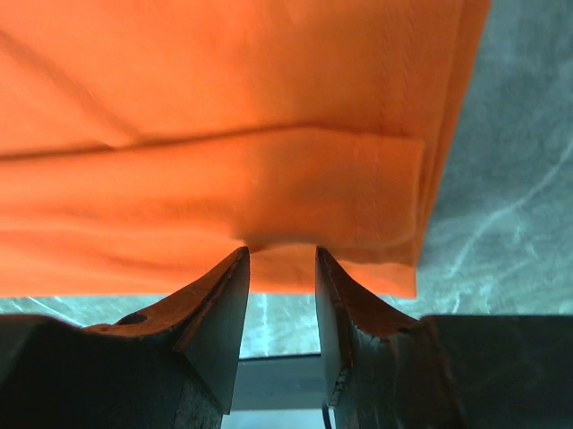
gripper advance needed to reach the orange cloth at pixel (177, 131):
1.5cm
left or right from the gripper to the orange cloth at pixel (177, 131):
left
